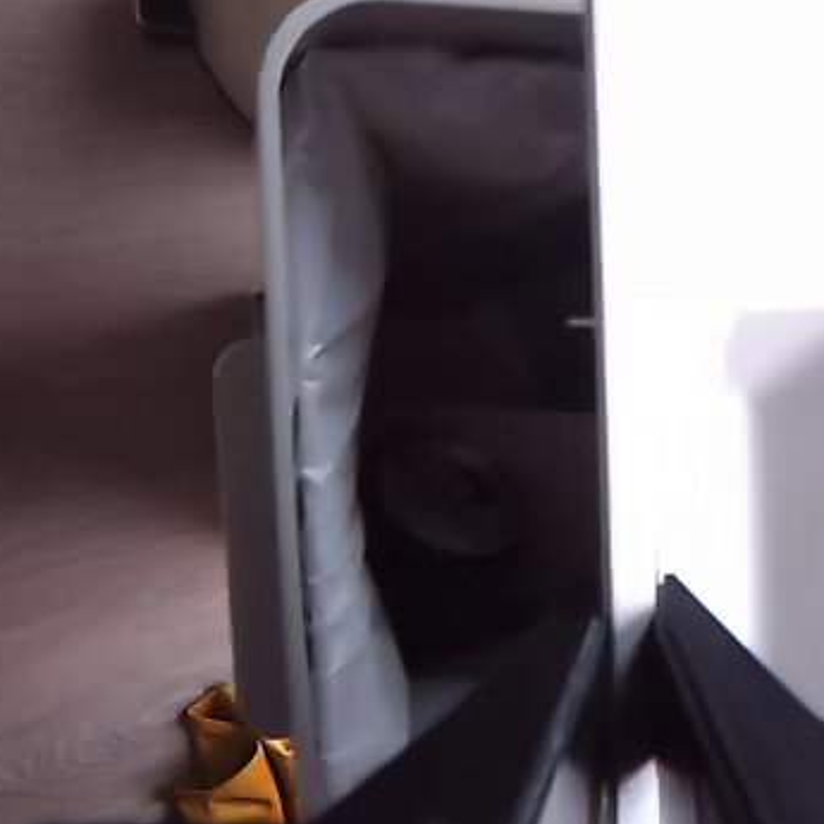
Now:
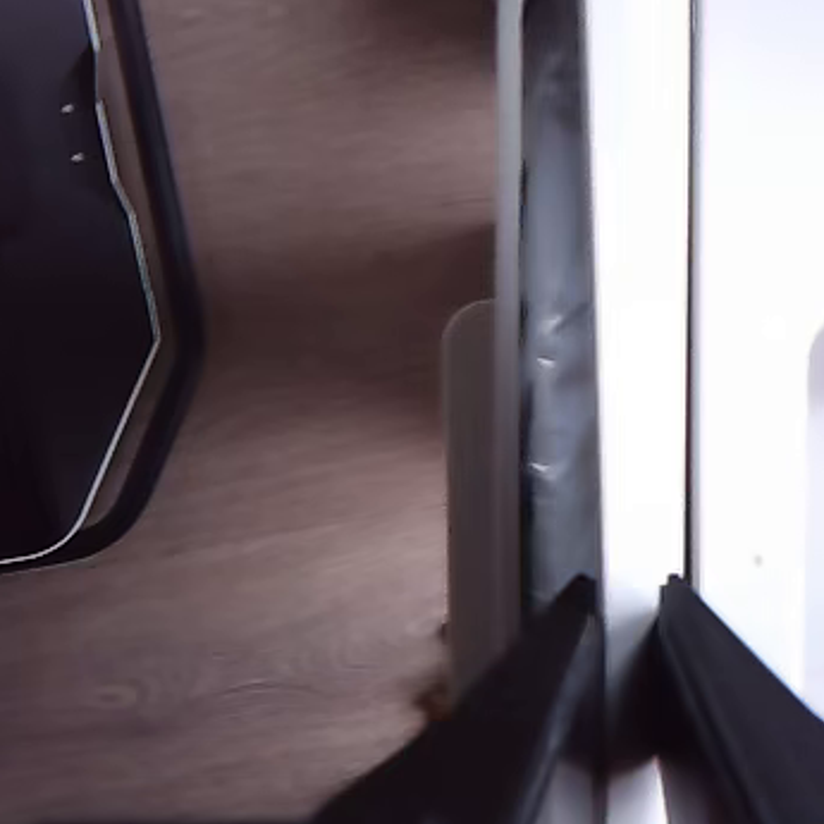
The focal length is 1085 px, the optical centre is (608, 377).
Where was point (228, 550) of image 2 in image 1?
out of view
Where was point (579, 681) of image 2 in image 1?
on the gripper
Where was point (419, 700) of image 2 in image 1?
[158, 794]
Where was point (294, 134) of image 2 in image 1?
[7, 213]
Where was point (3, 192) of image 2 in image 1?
out of view
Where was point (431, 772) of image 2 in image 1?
on the gripper
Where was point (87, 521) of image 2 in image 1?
out of view
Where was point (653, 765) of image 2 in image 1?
moved
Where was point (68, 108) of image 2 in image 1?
out of view
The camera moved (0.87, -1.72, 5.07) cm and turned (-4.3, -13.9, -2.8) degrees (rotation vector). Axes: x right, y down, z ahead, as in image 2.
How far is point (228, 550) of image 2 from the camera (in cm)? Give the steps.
Same point in image 1: out of view, so can't triangulate
Estimated depth ~ 86.5 cm
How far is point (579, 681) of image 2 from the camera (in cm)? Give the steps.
Same point in image 1: it moves with the camera, so can't triangulate
Estimated depth ~ 10.2 cm
